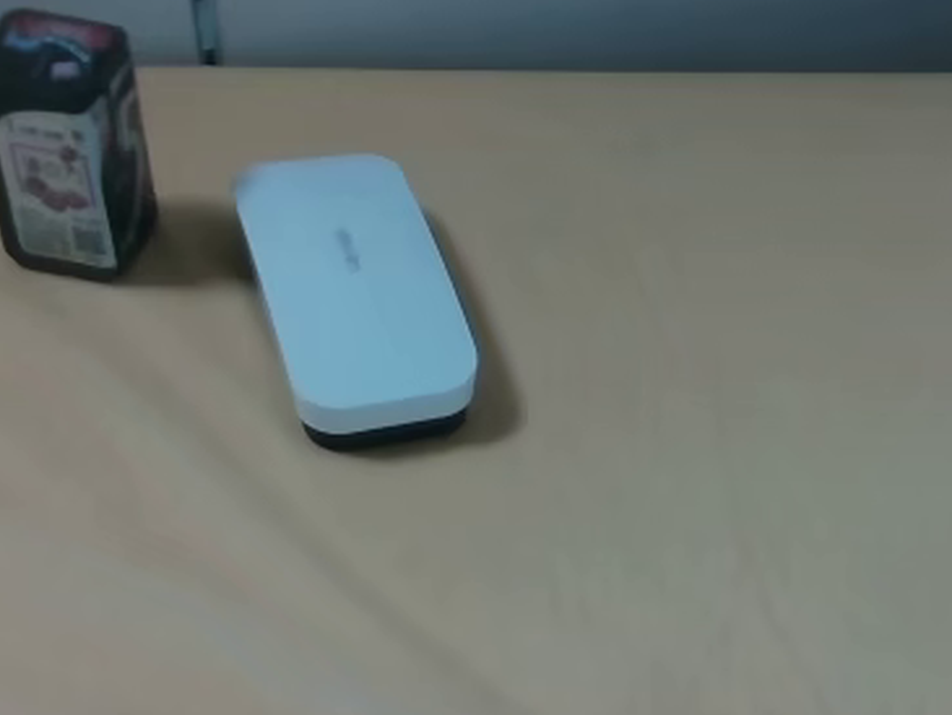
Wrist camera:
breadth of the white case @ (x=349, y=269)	6.1 cm
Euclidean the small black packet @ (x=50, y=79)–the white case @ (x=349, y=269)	10.8 cm
